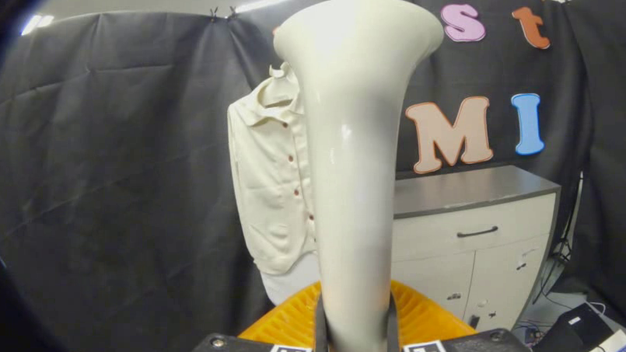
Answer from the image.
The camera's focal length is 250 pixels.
Question: is the cream button-up shirt @ x=267, y=182 nearer to camera compared to the surface at x=501, y=210
(yes/no)
Answer: no

Question: In the actual world, the cream button-up shirt @ x=267, y=182 is how far from the white garment steamer @ x=354, y=182? In centimetres, please. Reply in plain English.
Answer: Straight-line distance, the cream button-up shirt @ x=267, y=182 to the white garment steamer @ x=354, y=182: 64.2 cm.

Question: Who's closer to the camera, the surface at x=364, y=51 or the surface at x=417, y=285? Use a full sentence.
Answer: Of the surface at x=364, y=51 and the surface at x=417, y=285, the camera is closer to the surface at x=364, y=51.

Question: Which is the more distant of the surface at x=270, y=198 and the surface at x=341, y=273? Use a full sentence.
Answer: Looking at the surface at x=270, y=198 and the surface at x=341, y=273, the one further back is the surface at x=270, y=198.

Question: What's the depth of the white garment steamer @ x=354, y=182 in this frame? In centimetres, please. Use a full sentence.
Answer: From the lens, the white garment steamer @ x=354, y=182 is about 8.8 cm away.

Question: Can you estimate how far the surface at x=501, y=210 is from the surface at x=341, y=273? In centimetres, please. Use a full sentence.
Answer: From the surface at x=341, y=273 to the surface at x=501, y=210 it is 60.6 cm.

Question: From this vantage point, how far off is the surface at x=413, y=268? In centimetres, please. Use a full sentence.
Answer: Relative to the camera, the surface at x=413, y=268 sits at a depth of 59.4 cm.

